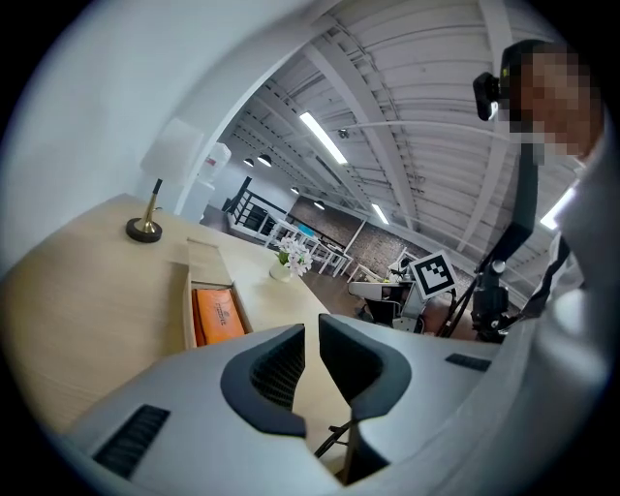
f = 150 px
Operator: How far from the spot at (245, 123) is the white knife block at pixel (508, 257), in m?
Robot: The camera can't see the white knife block from here.
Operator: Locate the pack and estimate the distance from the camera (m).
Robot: (218, 315), 0.23 m
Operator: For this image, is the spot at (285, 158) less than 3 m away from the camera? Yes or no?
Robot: No
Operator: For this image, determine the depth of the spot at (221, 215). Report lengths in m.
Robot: 3.48 m
